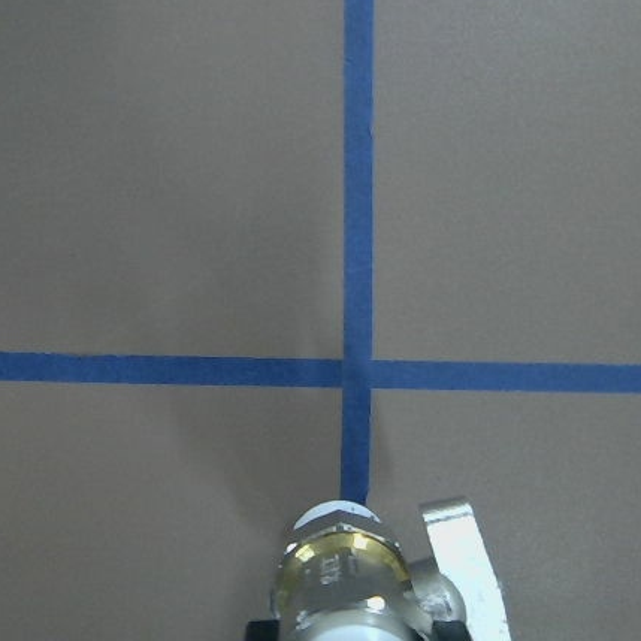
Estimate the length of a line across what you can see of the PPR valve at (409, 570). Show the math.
Actual span ≈ 5.9 cm
Edge pixels: (278, 570), (492, 570)
Span in the image = 492 - 278 = 214 px
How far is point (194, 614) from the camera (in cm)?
24.3
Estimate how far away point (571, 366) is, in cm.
24.1
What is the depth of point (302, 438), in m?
0.241
